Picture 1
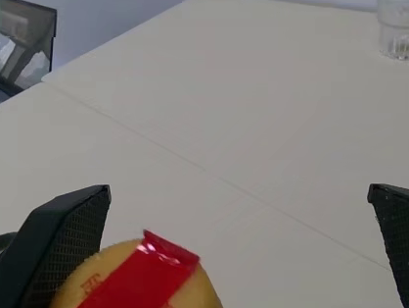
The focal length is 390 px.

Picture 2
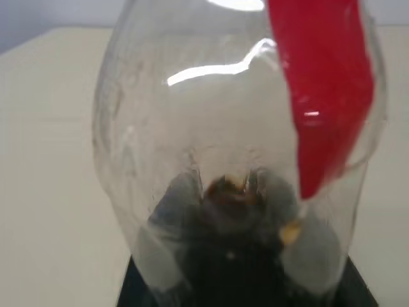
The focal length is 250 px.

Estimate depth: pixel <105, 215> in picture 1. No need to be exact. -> 10 centimeters
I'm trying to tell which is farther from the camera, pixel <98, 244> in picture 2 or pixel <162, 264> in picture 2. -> pixel <98, 244> in picture 2
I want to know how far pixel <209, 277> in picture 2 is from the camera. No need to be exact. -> 6 centimeters
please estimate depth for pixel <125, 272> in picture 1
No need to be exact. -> 7 centimeters
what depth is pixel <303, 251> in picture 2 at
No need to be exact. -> 8 centimeters
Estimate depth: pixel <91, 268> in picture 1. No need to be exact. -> 7 centimeters
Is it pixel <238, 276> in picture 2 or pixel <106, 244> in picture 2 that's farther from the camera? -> pixel <106, 244> in picture 2
